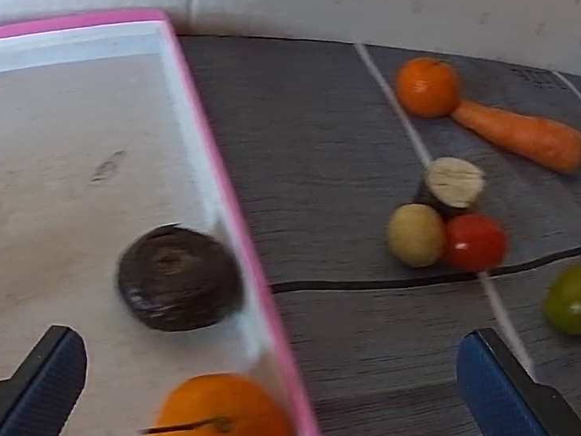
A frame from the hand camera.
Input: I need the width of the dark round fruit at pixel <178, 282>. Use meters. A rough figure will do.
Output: The true width of the dark round fruit at pixel <178, 282> is 0.04 meters.
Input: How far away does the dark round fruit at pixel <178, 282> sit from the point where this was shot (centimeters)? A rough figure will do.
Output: The camera sees the dark round fruit at pixel <178, 282> at a depth of 16 centimeters.
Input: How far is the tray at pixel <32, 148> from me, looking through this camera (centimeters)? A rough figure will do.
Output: The camera sees the tray at pixel <32, 148> at a depth of 23 centimeters.
